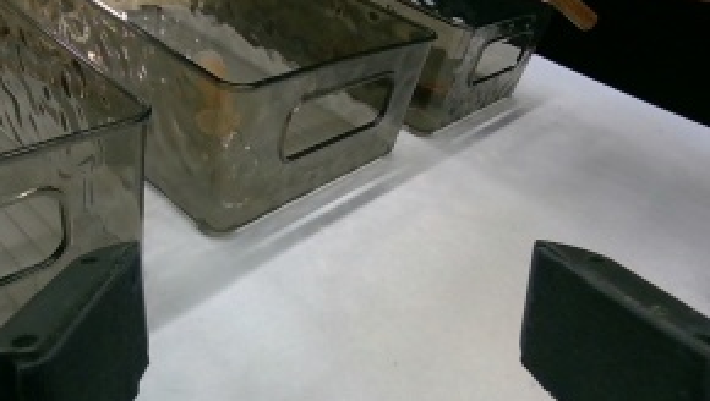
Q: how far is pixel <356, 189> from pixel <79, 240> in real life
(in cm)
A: 16.3
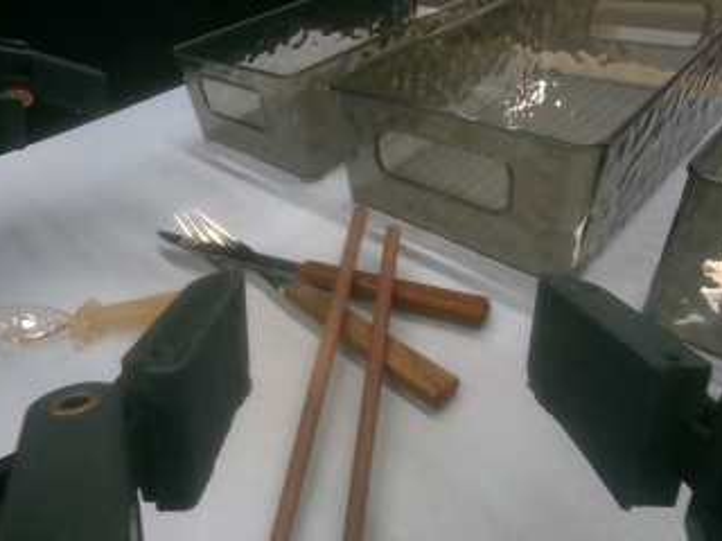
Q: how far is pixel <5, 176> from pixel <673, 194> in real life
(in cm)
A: 50.8
